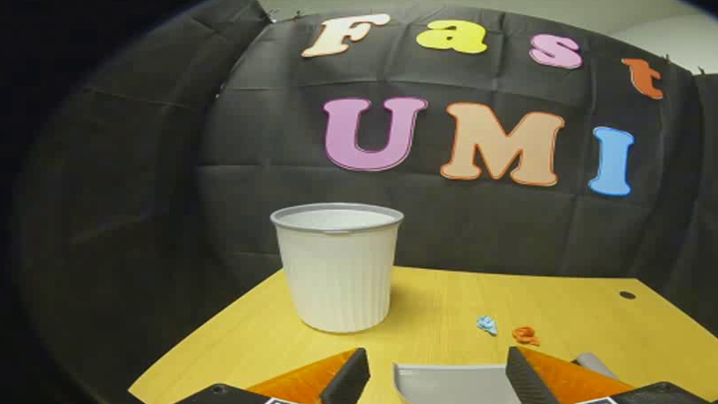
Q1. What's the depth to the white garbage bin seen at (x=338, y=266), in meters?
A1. Approximately 0.416 meters.

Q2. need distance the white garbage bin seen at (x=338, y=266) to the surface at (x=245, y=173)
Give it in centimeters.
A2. Approximately 59.2 centimeters.

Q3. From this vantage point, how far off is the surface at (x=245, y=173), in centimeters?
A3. Approximately 85.7 centimeters.

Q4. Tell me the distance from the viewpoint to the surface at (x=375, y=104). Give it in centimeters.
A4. Approximately 74.8 centimeters.

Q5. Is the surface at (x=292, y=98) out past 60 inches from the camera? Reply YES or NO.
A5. NO.

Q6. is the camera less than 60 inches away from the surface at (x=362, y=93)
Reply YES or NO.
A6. YES.

